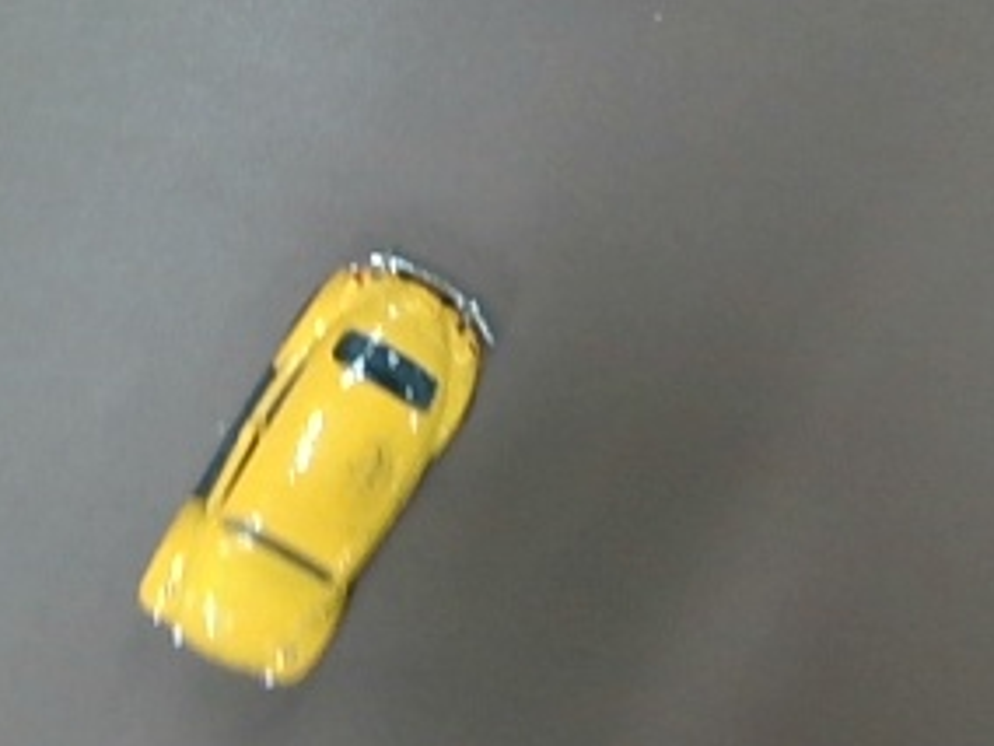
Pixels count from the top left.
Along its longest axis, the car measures 4.2 inches.
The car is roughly 1.6 inches across.
